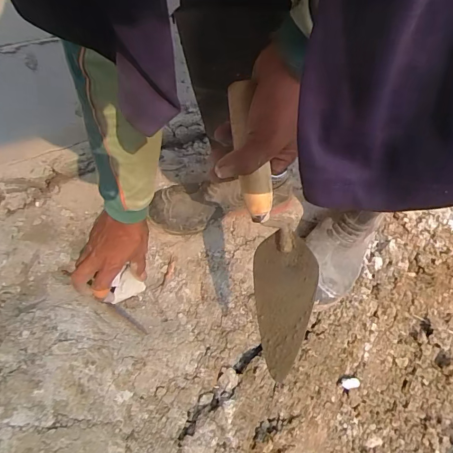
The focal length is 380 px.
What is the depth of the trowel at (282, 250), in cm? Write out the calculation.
Endpoints: (240, 80), (282, 382)
Real size ≈ 32.3 cm
Apparent size = √((282 - 240)² + (382 - 80)²) = 305 px
Depth = focal length × real size / apparent size = 380 × 32.3 / 305 = 40.2 cm
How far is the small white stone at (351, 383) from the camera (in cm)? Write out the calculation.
Endpoints: (341, 384), (360, 382)
Real size ≈ 3.5 cm
Apparent size = √((360 - 341)² + (384 - 382)²) = 19 px
Depth = focal length × real size / apparent size = 380 × 3.5 / 19 = 70.0 cm
